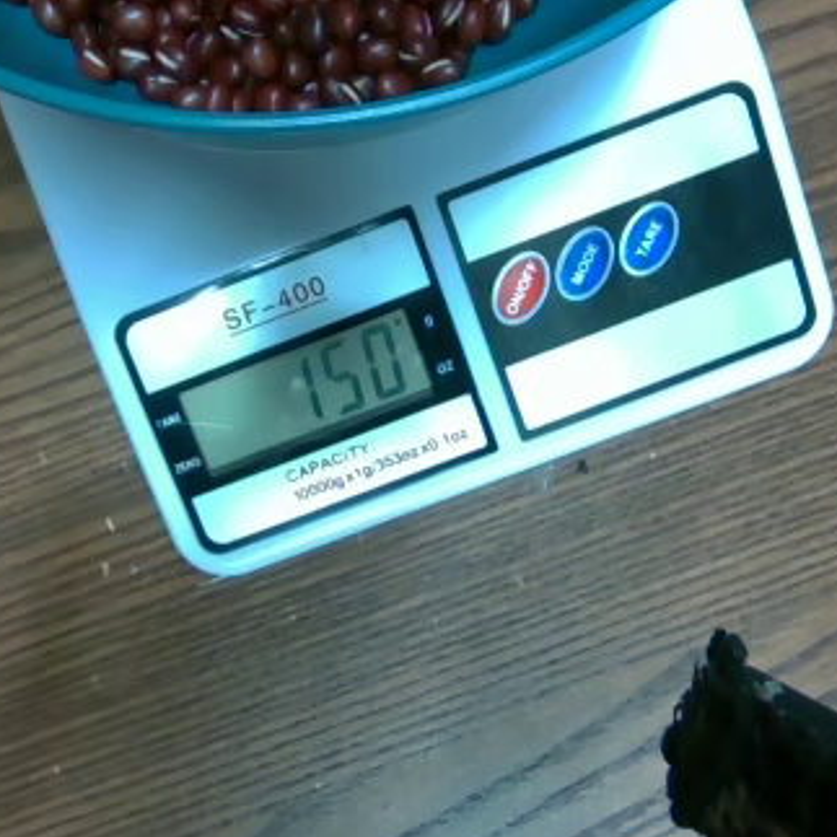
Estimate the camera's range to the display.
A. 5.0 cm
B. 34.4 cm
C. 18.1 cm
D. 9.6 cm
C

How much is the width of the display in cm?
1.8 cm

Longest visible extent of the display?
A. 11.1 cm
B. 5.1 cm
B

